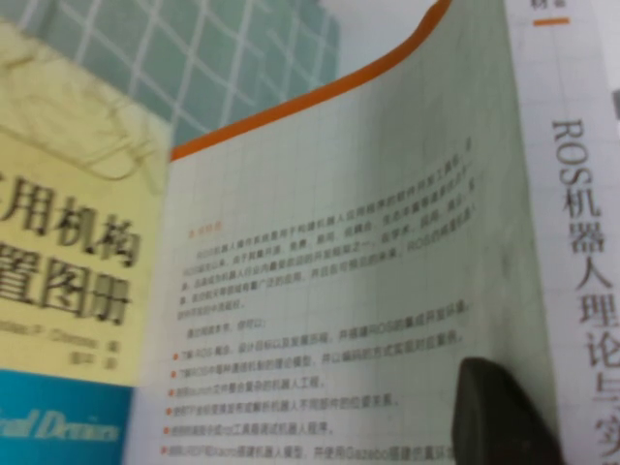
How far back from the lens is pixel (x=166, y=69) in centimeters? 37.3 centimetres
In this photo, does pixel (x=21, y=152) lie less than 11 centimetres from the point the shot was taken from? No
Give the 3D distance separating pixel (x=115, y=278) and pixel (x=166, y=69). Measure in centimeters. 20.2 centimetres
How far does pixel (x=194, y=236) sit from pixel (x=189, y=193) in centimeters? 2.0 centimetres
